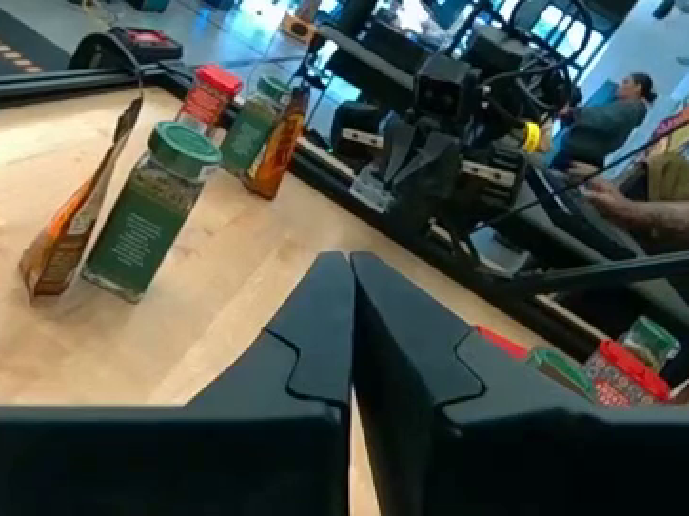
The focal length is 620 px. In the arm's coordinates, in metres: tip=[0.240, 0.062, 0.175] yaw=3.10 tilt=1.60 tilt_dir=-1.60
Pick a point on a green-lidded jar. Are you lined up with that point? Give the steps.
Green-lidded jar: at (162, 185)
Where the gripper would land, going straight down: below the picture
Error right in the picture ≈ -0.041 m
Error up in the picture ≈ 0.248 m
Picture right, in the arm's axes = (cos(yaw), sin(yaw)) = (cos(3.10), sin(3.10)) = (-0.999, 0.042)
Picture up, in the arm's axes = (-sin(yaw), cos(yaw)) = (-0.042, -0.999)
Move = error right × picture right + error up × picture up = -0.041 × (-0.999, 0.042) + 0.248 × (-0.042, -0.999) = (0.031, -0.249) m
Goal = tip + move = (0.240, 0.062) + (0.031, -0.249) = (0.271, -0.187) m
Length of the move = √(0.031² + (-0.249)²) = 0.251 m
Lined up (within 0.02 m)? 0.251 ≥ 0.02, so no
